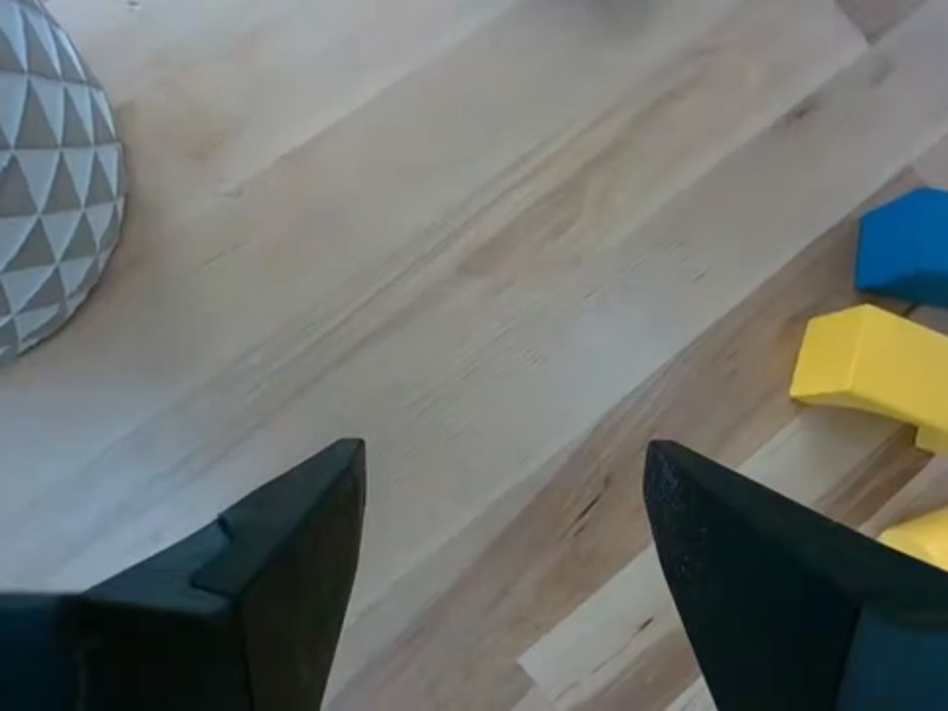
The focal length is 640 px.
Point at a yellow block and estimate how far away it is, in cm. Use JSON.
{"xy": [881, 366], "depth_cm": 19.7}
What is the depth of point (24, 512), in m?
0.189
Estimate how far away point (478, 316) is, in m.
0.211
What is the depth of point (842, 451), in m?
0.222
